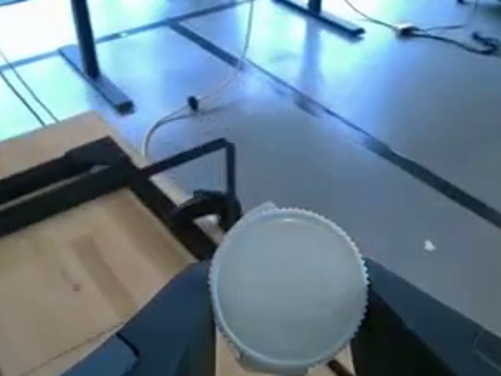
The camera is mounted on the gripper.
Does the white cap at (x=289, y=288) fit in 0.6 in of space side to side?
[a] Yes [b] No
b
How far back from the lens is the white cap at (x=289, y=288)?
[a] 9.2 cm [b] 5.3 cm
a
